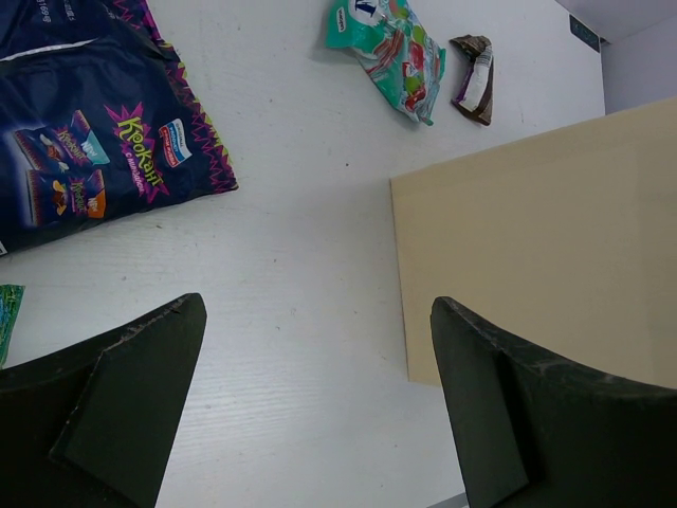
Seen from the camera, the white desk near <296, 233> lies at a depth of 0.360 m.
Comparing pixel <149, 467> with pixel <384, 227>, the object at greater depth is pixel <384, 227>.
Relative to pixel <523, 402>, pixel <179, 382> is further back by 0.050 m.
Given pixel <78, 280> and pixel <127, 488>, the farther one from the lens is pixel <78, 280>.
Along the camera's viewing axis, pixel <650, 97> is 0.743 m out.
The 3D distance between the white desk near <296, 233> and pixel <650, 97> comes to 0.766 m.
